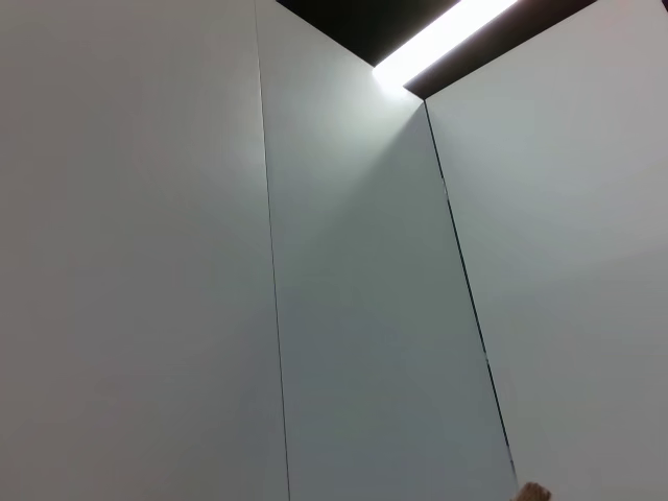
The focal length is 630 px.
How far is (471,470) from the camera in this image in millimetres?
804

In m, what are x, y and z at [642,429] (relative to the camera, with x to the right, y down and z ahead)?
(0.383, 0.214, 0.779)

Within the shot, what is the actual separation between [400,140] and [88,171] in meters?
0.612

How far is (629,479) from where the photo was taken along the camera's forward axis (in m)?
0.771

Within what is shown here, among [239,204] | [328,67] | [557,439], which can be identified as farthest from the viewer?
[328,67]

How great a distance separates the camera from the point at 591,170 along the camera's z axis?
0.928 metres

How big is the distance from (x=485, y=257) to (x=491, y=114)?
258mm

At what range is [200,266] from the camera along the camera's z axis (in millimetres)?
623

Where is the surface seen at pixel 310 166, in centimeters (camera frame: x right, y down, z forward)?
(-2.2, -11.5, 84.0)

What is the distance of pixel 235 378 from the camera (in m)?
0.594

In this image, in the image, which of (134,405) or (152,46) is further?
(152,46)

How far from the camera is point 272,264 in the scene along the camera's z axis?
0.701m

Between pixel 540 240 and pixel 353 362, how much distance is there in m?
0.391

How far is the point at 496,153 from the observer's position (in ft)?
3.467

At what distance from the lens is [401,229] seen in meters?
0.945

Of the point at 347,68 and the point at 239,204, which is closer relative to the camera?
the point at 239,204

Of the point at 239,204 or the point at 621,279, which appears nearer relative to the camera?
the point at 239,204

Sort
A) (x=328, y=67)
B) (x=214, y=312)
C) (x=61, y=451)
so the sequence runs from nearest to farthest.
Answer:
(x=61, y=451) < (x=214, y=312) < (x=328, y=67)

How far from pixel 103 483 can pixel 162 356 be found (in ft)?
0.379

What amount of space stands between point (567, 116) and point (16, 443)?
2.844 feet

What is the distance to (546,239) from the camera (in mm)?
946

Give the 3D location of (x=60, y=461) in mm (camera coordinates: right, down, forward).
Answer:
(-186, 146, 448)

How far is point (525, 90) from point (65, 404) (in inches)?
34.19
